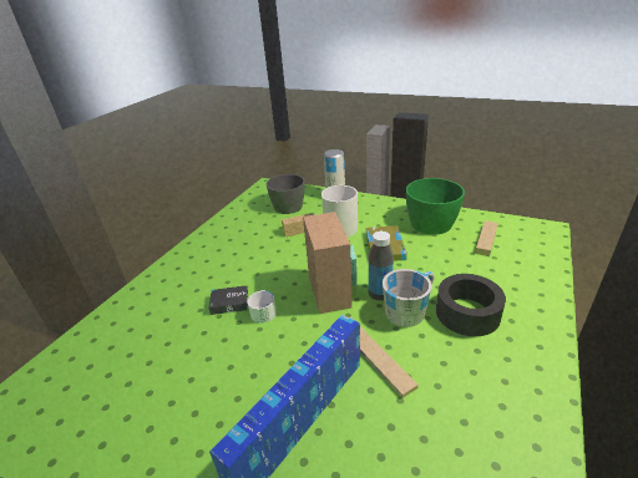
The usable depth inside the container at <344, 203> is 9.5cm.
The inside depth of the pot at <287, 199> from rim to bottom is 7.1cm.
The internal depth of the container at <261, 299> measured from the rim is 3.2cm.
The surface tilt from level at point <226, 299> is 2°.
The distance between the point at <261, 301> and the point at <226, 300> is 6.6cm.
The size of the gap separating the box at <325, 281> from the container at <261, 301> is 7.7cm.
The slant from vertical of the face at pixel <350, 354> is 0°.
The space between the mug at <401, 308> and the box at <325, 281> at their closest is 5.5cm.
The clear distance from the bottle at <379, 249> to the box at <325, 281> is 4.1cm.
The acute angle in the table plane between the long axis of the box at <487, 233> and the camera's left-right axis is 63°.
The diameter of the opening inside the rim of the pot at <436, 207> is 12.3cm.
